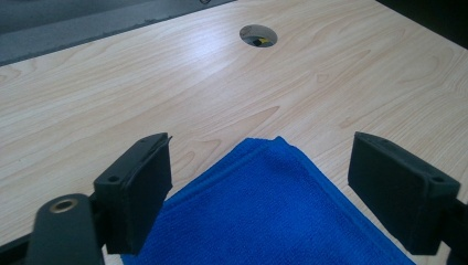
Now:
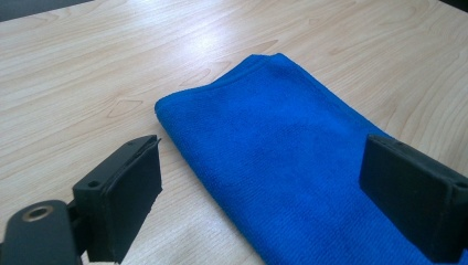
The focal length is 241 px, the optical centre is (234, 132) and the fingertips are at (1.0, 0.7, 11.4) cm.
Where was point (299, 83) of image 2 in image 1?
[302, 181]
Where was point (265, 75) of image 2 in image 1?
[261, 169]
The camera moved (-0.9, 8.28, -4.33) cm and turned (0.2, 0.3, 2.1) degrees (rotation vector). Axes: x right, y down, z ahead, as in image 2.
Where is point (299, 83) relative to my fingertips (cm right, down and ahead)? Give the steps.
Same point in image 1: (302, 181)
Lens distortion: small
Corrected for the turn = (302, 181) rotated by (-0.2, -0.3, -2.1) degrees = (302, 179)
Parallax in y = 179 - 83 = 96 px
Pixels from centre = 179 - 132 = 47 px
Depth = (focal length * move down - pixels from centre * move ahead) / parallax = (241 * 8.28 - 47 * (-4.33)) / 96 = (1995.48 - (-203.51)) / 96 = 2198.99 / 96 = 22.9 cm
Right of the camera = (x - centre x) * depth / focal length = (299 - 234) * 22.9 / 241 = 6.2 cm
Down from the camera = (y - centre y) * depth / focal length = (83 - 132) * 22.9 / 241 = -4.7 cm
From the fingertips = (right, down, depth) - fingertips = (6.2, -4.7, 22.9) - (1.0, 0.7, 11.4) = (5.2, -5.4, 11.5) cm
Would closing now pinch that exact spot? no
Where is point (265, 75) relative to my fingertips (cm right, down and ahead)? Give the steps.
Same point in image 1: (261, 169)
Lens distortion: small
Corrected for the turn = (261, 169) rotated by (-0.2, -0.3, -2.1) degrees = (261, 169)
Parallax in y = 169 - 75 = 94 px
Pixels from centre = 169 - 132 = 37 px
Depth = (focal length * move down - pixels from centre * move ahead) / parallax = (241 * 8.28 - 37 * (-4.33)) / 94 = (1995.48 - (-160.21)) / 94 = 2155.69 / 94 = 22.9 cm
Right of the camera = (x - centre x) * depth / focal length = (265 - 234) * 22.9 / 241 = 2.9 cm
Down from the camera = (y - centre y) * depth / focal length = (75 - 132) * 22.9 / 241 = -5.4 cm
From the fingertips = (right, down, depth) - fingertips = (2.9, -5.4, 22.9) - (1.0, 0.7, 11.4) = (1.9, -6.1, 11.5) cm
Would closing now pinch that exact spot? no
